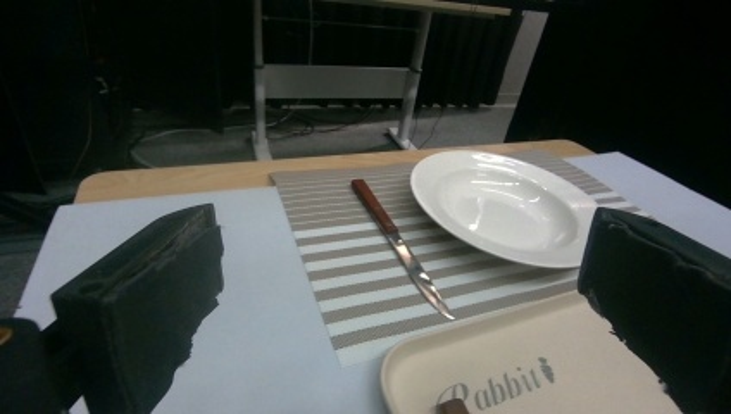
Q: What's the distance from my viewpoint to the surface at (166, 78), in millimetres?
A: 1631
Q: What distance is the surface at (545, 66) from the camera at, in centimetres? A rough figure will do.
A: 144
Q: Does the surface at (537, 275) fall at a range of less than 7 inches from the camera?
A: no
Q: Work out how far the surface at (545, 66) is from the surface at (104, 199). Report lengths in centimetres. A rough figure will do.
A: 153
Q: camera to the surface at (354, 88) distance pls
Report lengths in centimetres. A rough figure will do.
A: 181
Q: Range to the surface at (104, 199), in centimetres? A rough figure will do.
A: 40
